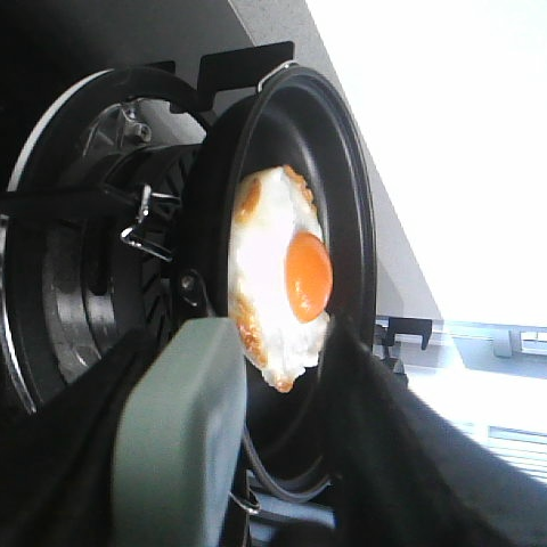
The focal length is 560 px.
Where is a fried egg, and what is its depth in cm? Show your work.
Position in the image: (279, 264)
Edge pixels: (280, 166), (280, 391)
Span in pixels = 391 - 166 = 225 px
Actual span ≈ 9.7 cm
Depth = focal length · actual span / span in pixels = 560 · 9.7 / 225 = 24.1 cm
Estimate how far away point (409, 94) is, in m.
0.536
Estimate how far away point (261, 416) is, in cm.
24.9
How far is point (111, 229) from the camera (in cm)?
21.1
